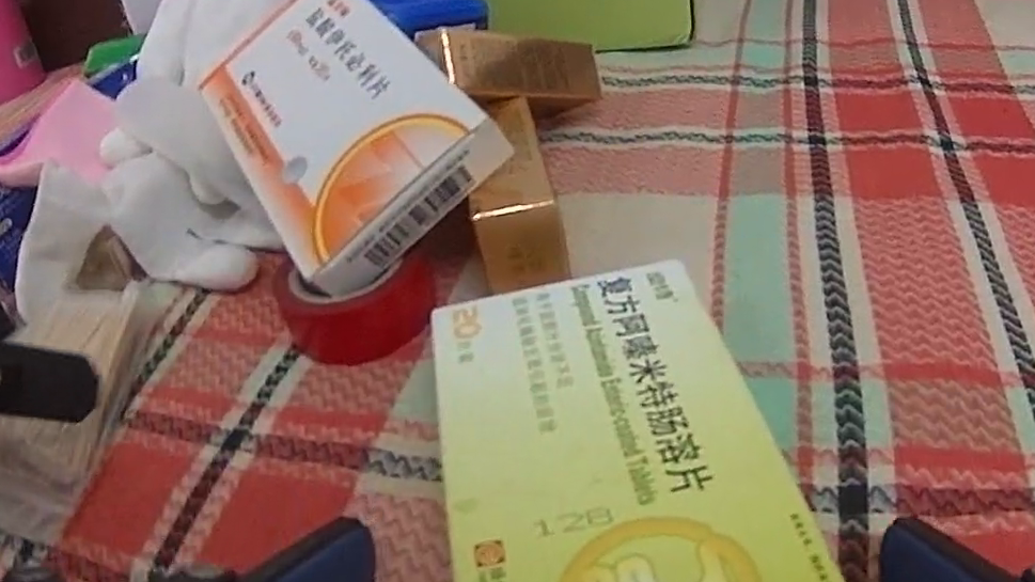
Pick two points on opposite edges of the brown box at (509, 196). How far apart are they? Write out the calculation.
Real size ≈ 2.3 cm
Edge pixels: (469, 206), (551, 186)
Apparent size = √((551 - 469)² + (206 - 186)²) = 84 px
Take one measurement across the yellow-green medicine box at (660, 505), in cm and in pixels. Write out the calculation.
Real size ≈ 6.5 cm
Edge pixels: (451, 533), (797, 488)
Apparent size = √((797 - 451)² + (533 - 488)²) = 349 px
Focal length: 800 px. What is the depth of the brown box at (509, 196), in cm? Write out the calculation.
Depth = focal length · real size / apparent size = 800 · 2.3 / 84 = 21.9 cm
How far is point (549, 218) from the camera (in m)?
0.211
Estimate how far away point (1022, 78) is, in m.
0.311
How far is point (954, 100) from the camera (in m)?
0.301
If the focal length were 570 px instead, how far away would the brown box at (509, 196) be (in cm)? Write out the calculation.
Depth = focal length · real size / apparent size = 570 · 2.3 / 84 = 15.6 cm
